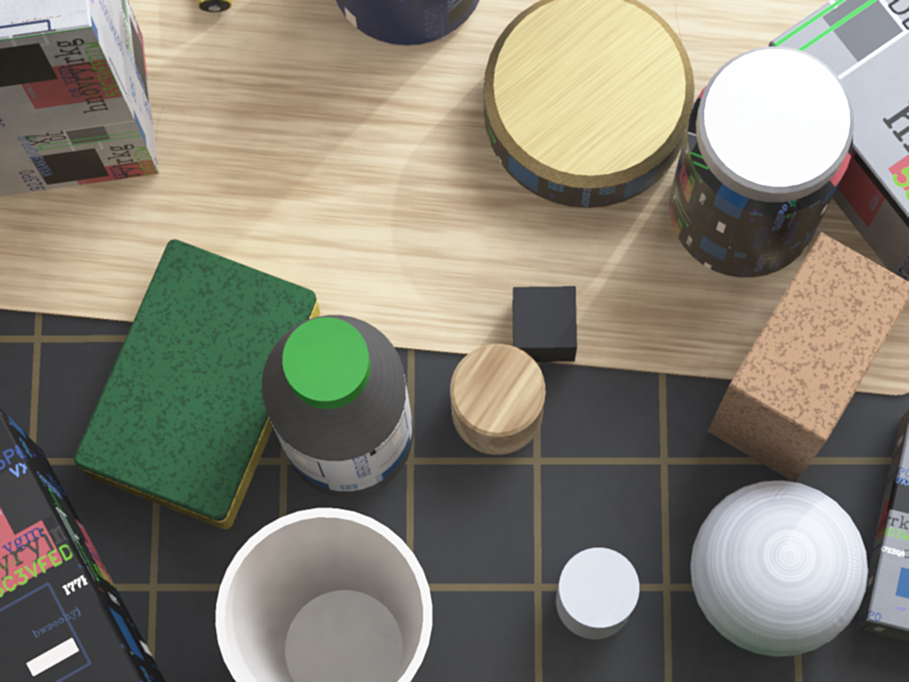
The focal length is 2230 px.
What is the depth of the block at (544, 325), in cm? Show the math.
Actual size ≈ 3.1 cm
Edges: (544, 287), (544, 361)
Size in the image = 361 - 287 = 74 px
Distance from the camera = focal length × actual size / size in the image = 2230 × 3.1 / 74 = 93.4 cm
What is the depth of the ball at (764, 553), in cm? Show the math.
Actual size ≈ 6.5 cm
Edges: (716, 505), (841, 630)
Size in the image = √((841 - 716)² + (630 - 505)²) = 177 px
Distance from the camera = focal length × actual size / size in the image = 2230 × 6.5 / 177 = 81.9 cm
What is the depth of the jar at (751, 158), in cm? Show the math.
Actual size ≈ 5.9 cm
Edges: (684, 136), (836, 187)
Size in the image = √((836 - 684)² + (187 - 136)²) = 160 px
Distance from the camera = focal length × actual size / size in the image = 2230 × 5.9 / 160 = 82.2 cm
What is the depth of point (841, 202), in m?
0.912
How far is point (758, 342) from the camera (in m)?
0.818
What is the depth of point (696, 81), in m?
0.932
